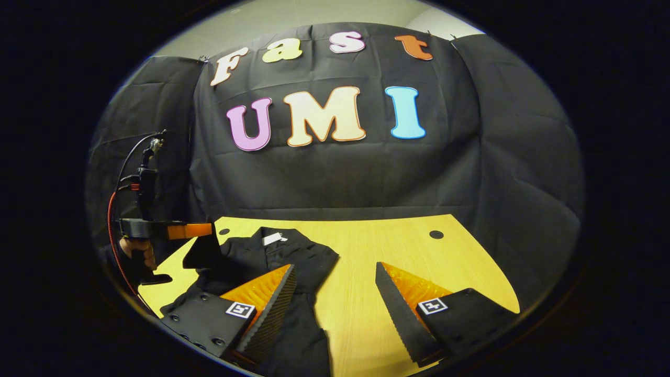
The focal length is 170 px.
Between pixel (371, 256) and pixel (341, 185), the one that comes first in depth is pixel (371, 256).
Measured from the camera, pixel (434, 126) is 65.0 cm away.
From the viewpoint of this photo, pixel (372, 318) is 25.1 cm away.
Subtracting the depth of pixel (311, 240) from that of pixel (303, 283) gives -21.4 cm.
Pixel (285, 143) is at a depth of 77.7 cm.
